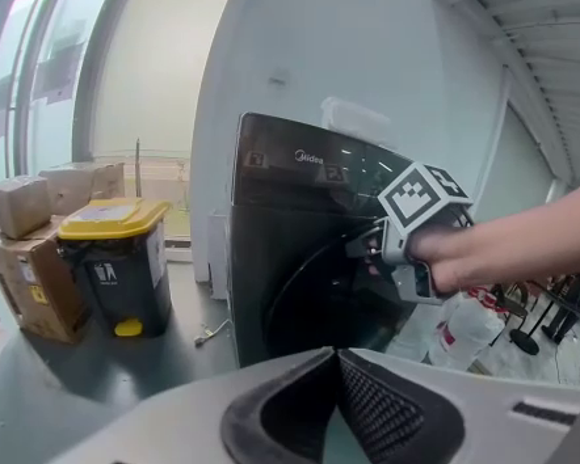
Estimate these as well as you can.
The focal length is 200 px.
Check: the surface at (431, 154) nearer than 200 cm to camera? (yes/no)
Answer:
yes
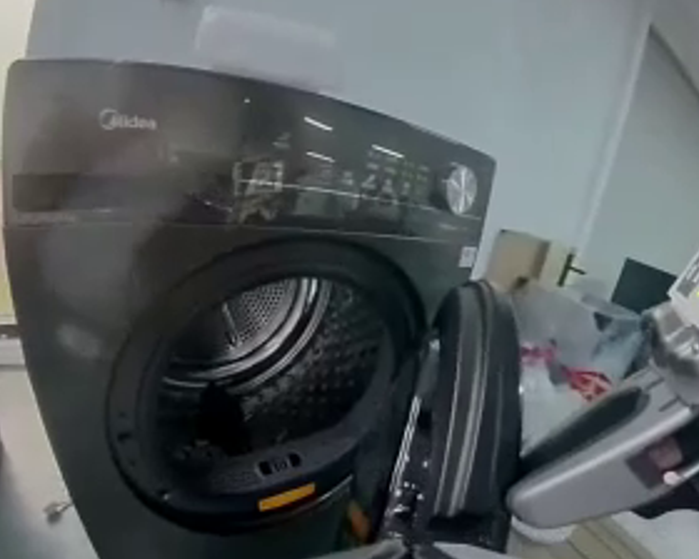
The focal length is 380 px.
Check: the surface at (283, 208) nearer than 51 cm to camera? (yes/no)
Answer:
yes
